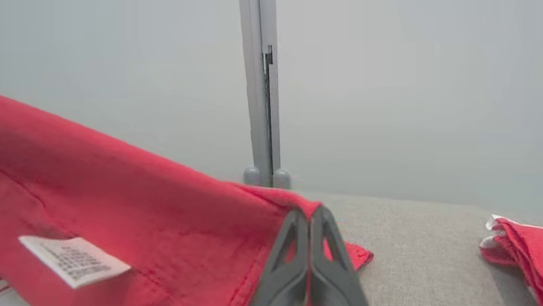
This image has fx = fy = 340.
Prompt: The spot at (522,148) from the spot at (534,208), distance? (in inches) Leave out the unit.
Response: 5.5

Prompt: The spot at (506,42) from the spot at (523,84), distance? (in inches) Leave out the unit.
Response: 3.2

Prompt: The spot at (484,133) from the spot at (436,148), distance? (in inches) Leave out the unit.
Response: 3.6

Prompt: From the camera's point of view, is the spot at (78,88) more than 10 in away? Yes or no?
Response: yes

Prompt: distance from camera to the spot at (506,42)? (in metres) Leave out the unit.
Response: 0.558

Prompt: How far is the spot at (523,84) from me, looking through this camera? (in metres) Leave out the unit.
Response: 0.571

